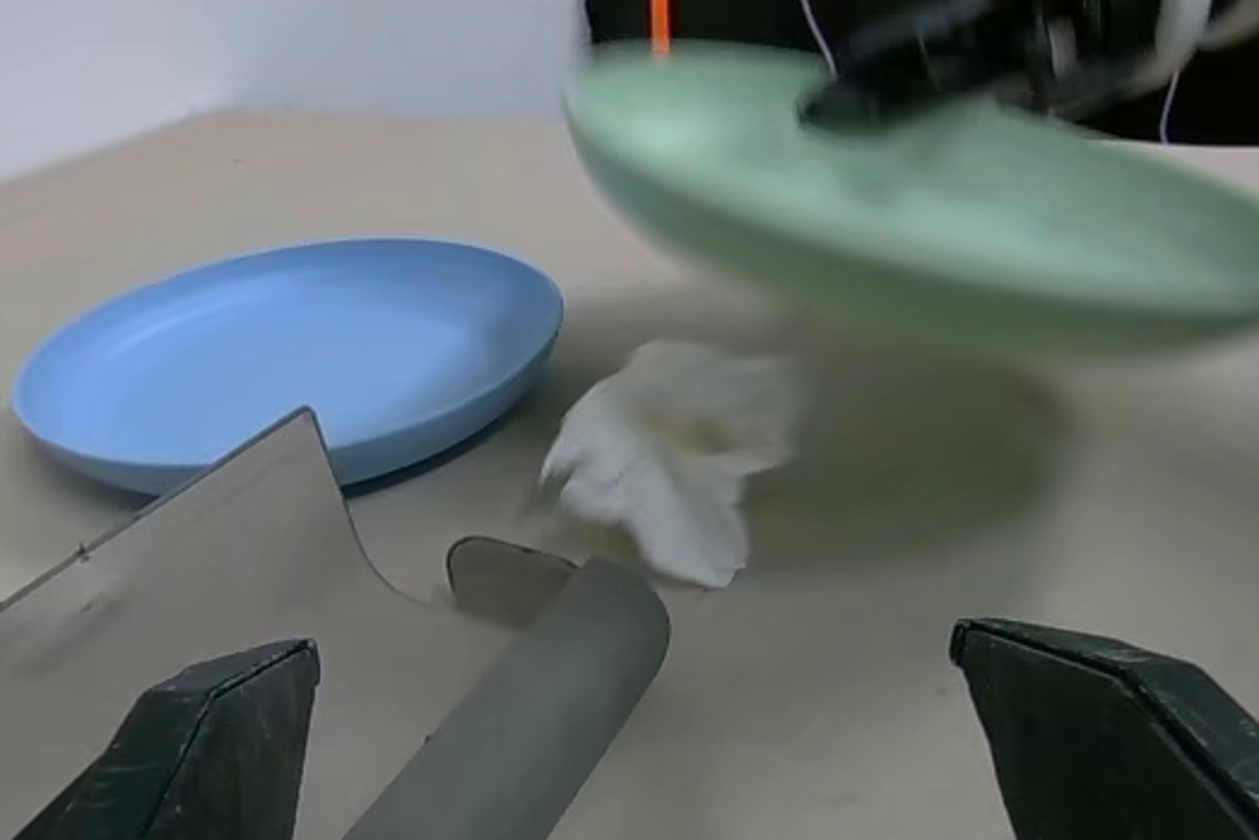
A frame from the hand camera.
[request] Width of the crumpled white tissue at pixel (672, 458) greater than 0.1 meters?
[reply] No
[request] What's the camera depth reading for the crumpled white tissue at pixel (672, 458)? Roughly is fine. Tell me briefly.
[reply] The depth is 0.26 meters.
